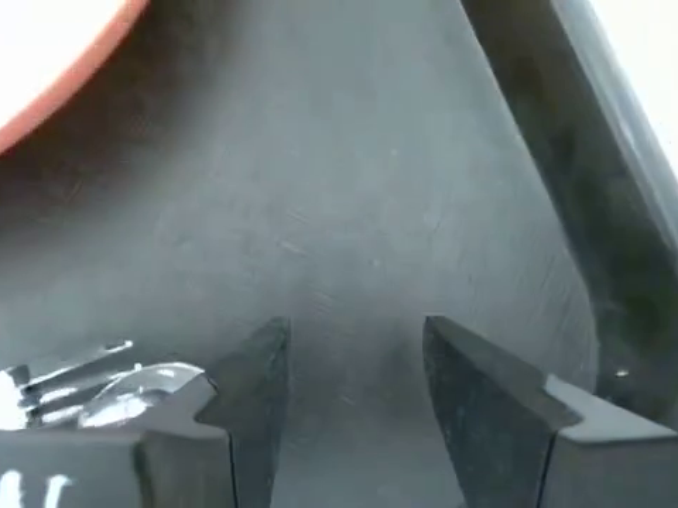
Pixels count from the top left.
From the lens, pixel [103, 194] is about 128 millimetres away.
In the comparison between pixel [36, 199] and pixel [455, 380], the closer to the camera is pixel [455, 380].
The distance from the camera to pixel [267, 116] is 134 millimetres.
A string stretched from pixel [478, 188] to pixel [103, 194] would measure 108 millimetres.
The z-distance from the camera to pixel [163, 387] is 117 millimetres.
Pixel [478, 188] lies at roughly 133 millimetres from the camera.
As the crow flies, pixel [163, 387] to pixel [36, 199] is 67 millimetres.
